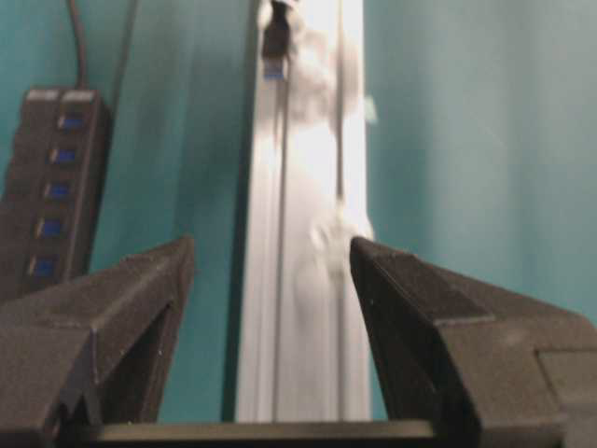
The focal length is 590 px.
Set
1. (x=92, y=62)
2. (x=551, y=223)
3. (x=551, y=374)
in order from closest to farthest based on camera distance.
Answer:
(x=551, y=374) < (x=551, y=223) < (x=92, y=62)

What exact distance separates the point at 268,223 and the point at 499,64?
0.175 meters

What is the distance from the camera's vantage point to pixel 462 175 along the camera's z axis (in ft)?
1.087

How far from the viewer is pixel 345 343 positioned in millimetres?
284

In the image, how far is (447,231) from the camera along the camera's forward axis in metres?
0.319

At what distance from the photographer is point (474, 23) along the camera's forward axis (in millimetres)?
369

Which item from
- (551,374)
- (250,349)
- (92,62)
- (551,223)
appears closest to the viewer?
(551,374)

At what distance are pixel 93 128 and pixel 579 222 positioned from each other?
0.271m

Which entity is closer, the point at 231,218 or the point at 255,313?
the point at 255,313

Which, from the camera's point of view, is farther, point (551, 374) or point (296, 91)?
point (296, 91)

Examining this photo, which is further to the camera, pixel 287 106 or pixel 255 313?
pixel 287 106

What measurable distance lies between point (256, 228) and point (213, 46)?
5.16 inches

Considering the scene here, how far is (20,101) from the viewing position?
0.358 metres

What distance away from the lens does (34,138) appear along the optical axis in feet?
1.087

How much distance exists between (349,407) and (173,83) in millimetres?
213

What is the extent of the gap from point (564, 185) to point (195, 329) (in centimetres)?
21.5

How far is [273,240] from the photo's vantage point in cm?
30.6

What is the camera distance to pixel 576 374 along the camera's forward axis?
0.245ft

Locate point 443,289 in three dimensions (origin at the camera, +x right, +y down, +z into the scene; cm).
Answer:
(2.7, 1.2, 10.2)

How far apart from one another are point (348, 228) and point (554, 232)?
0.116m

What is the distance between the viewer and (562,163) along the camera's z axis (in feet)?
1.089

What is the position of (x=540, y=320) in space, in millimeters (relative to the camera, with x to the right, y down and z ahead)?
(37, 14, 86)

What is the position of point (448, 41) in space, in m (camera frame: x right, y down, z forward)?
(0.099, -0.110, 0.365)
